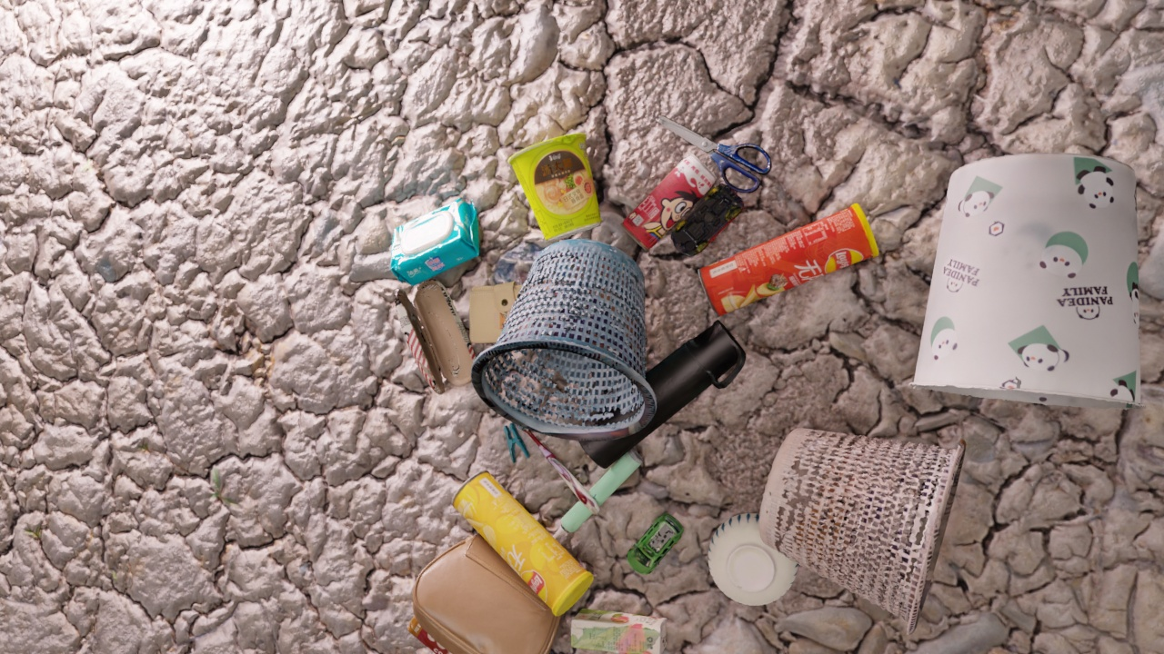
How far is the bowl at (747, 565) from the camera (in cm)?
107.0
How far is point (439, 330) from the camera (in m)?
1.15
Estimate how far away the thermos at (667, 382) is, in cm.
109.2
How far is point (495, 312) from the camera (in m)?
1.17
